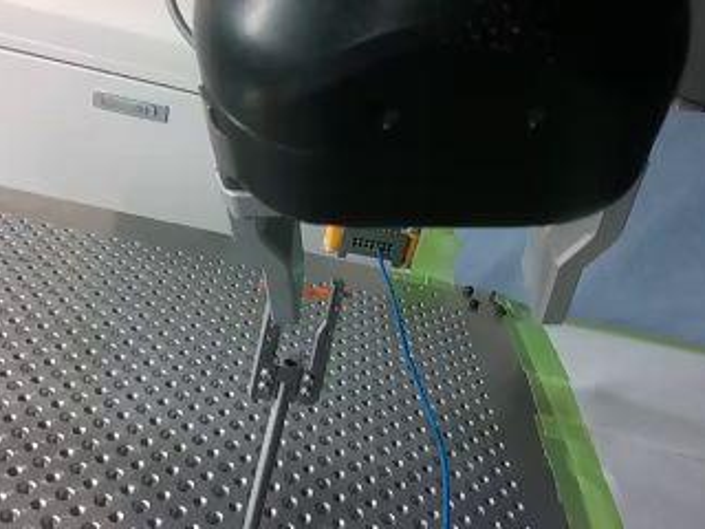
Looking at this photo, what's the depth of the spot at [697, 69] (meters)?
1.151
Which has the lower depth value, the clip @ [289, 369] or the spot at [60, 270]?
clip @ [289, 369]
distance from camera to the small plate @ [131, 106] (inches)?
43.0
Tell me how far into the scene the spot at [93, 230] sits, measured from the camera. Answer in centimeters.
63.9
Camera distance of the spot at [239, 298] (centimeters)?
58.9
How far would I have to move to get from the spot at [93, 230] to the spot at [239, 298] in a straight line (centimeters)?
16.5
